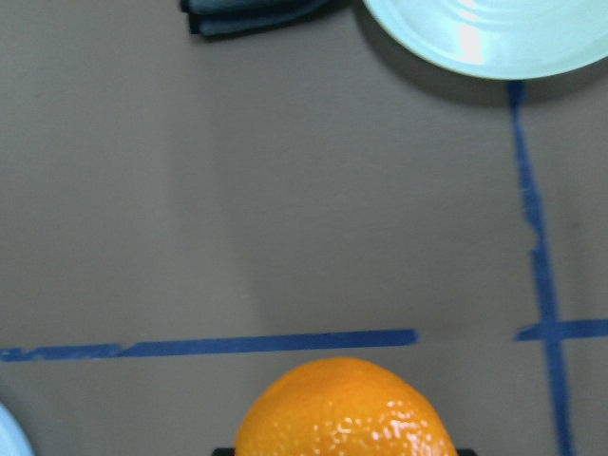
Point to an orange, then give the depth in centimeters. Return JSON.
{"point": [347, 408], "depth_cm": 15.0}
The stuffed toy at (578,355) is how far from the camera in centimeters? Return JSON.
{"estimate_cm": null}
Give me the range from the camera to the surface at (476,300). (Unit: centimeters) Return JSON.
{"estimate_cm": 25.9}
